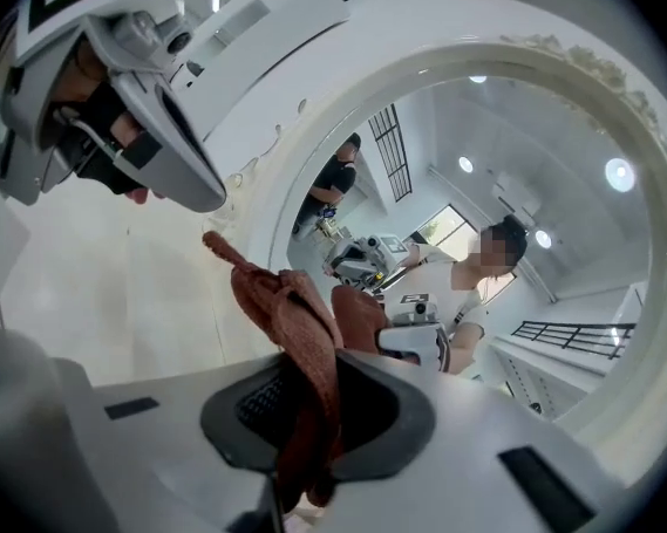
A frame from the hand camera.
Q1. What's the camera's distance to the spot at (416, 175)?
A. 564 centimeters
B. 376 centimeters
C. 847 centimeters
D. 1272 centimeters
A1. A

Q2. What's the camera's distance to the rust-red cloth at (301, 341)?
A. 15 centimeters
B. 8 centimeters
A2. B

Q3. What's the camera's distance to the spot at (297, 287)?
A. 17 centimeters
B. 10 centimeters
A3. B

Q4. What's the camera's distance to the spot at (454, 182)?
A. 284 centimeters
B. 989 centimeters
C. 1845 centimeters
D. 530 centimeters
A4. D

Q5. What's the camera's distance to the spot at (457, 212)?
A. 562 centimeters
B. 1116 centimeters
A5. A

